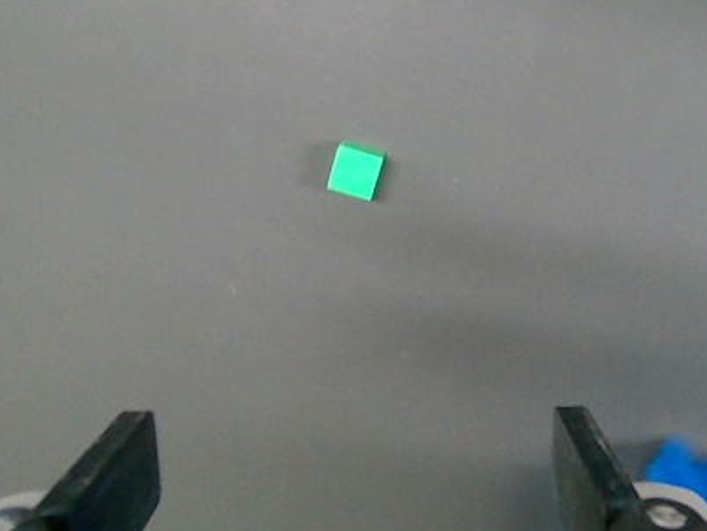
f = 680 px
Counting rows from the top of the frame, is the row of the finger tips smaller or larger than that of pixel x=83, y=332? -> Larger
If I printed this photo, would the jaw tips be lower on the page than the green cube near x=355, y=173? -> Yes
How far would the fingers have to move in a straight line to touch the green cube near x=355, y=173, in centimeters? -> Around 38.9 cm
